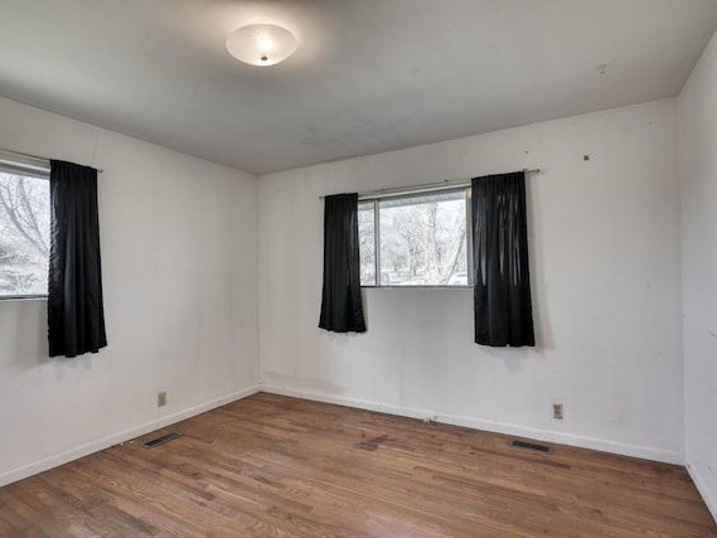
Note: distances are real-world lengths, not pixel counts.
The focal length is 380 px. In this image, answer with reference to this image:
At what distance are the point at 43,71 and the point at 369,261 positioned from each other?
2737mm

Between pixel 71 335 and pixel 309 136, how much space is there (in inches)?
92.2

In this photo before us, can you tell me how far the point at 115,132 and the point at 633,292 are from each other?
418 centimetres

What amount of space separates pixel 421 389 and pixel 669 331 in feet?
6.39

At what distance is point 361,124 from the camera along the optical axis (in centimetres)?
305

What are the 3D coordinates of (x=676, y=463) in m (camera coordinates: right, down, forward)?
(2.17, 1.33, 2.58)

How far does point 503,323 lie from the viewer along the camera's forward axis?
10.0ft

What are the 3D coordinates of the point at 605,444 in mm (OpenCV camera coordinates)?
(1821, 1289, 2791)

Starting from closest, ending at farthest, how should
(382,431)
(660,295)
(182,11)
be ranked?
(182,11)
(660,295)
(382,431)

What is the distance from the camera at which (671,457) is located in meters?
2.60

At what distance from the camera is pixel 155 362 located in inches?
136

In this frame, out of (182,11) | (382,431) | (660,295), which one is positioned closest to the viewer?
(182,11)

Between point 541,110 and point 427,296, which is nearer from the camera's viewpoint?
point 541,110

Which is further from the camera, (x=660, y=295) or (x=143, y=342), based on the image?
(x=143, y=342)

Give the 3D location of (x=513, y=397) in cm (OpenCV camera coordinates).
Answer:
(127, 105, 312)

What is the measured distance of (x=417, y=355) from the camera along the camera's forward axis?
356 centimetres

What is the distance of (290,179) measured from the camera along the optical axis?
14.3ft

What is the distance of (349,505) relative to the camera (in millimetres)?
2212

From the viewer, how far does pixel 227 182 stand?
166 inches

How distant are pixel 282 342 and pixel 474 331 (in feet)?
7.18

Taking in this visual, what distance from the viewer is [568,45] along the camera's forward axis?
2016mm

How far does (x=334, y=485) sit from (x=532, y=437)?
165 cm
